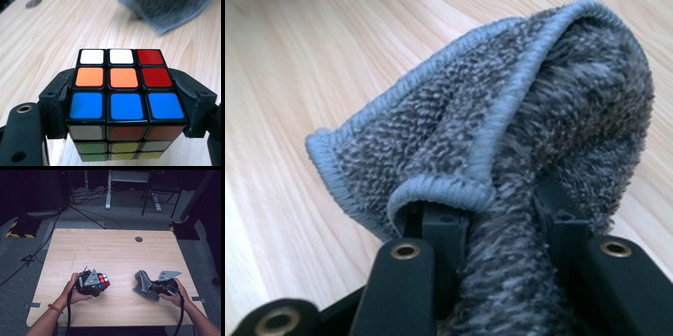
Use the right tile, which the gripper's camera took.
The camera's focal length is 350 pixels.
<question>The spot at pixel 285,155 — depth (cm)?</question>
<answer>17.8 cm</answer>
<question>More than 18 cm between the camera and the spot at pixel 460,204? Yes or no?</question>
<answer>No</answer>
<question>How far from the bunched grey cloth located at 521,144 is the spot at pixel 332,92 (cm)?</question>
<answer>14.2 cm</answer>
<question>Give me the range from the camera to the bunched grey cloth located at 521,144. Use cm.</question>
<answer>9.0 cm</answer>
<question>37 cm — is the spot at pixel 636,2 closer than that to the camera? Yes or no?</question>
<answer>Yes</answer>
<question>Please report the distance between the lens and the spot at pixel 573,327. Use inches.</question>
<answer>2.8 in</answer>
